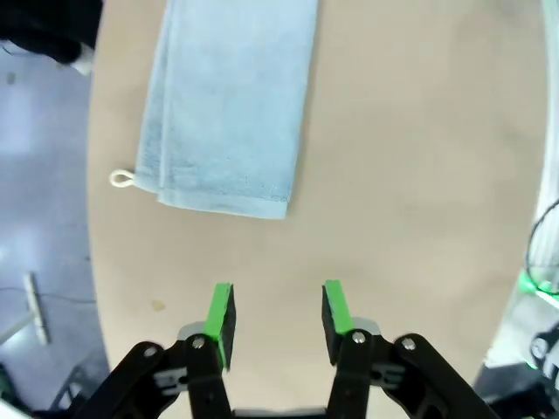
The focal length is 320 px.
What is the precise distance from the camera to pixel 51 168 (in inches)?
50.42

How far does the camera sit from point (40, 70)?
115.9 centimetres

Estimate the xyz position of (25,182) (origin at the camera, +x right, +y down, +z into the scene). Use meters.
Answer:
(-1.356, -0.178, 1.308)

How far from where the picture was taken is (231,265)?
14.60 inches

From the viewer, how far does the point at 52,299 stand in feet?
4.815

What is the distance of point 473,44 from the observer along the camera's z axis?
288mm

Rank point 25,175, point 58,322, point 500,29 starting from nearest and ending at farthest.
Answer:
point 500,29, point 25,175, point 58,322

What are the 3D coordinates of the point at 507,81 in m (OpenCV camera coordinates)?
(0.286, -0.167, 0.295)

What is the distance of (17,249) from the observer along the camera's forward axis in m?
1.413

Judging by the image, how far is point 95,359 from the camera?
1545 mm

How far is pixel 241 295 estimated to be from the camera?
14.94 inches

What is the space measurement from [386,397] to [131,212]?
0.451 meters

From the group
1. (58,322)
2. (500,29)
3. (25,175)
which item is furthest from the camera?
(58,322)

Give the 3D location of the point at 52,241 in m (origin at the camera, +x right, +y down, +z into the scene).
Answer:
(-1.193, 0.138, 1.375)

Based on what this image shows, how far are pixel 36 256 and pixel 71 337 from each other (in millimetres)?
532

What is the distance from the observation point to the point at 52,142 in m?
1.250

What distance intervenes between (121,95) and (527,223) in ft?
1.800

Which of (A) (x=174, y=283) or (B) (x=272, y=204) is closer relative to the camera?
(B) (x=272, y=204)

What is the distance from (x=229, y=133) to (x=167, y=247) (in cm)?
15.7

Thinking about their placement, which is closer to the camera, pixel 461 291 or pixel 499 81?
pixel 499 81

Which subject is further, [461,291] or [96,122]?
[461,291]

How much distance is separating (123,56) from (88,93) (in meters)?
1.158

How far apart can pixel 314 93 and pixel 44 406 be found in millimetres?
3043
